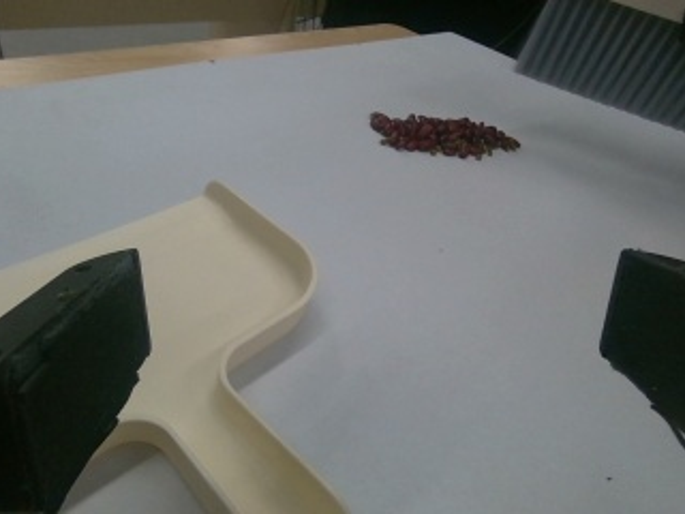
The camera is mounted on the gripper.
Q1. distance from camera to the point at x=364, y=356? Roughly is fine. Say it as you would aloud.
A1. Twenty centimetres.

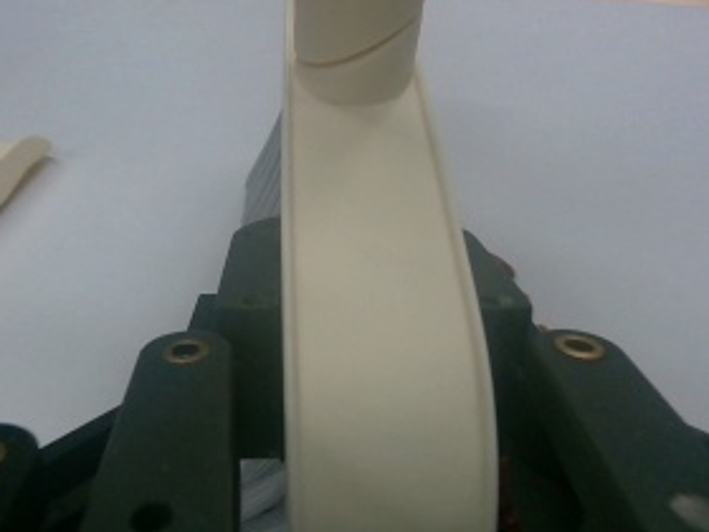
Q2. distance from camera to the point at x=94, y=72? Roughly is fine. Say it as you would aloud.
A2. Twenty-seven centimetres.

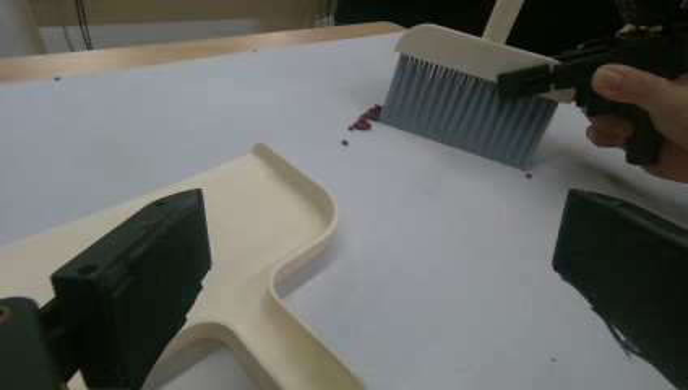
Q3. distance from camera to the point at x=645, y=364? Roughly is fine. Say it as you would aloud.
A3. Nineteen centimetres.

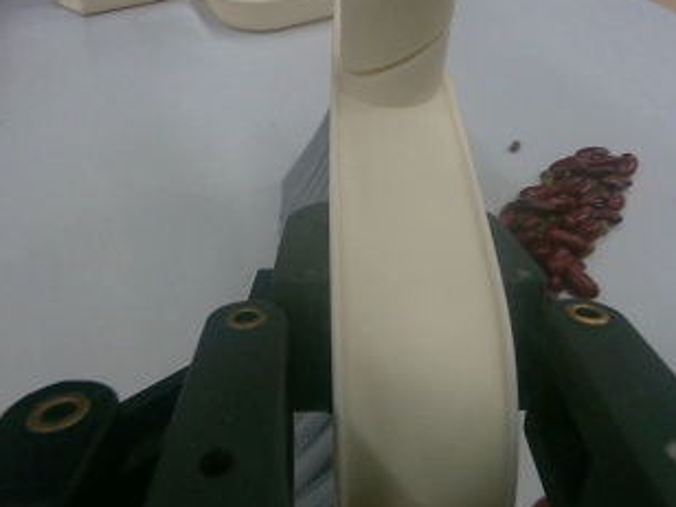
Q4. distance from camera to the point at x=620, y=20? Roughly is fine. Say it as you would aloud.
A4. Thirty centimetres.

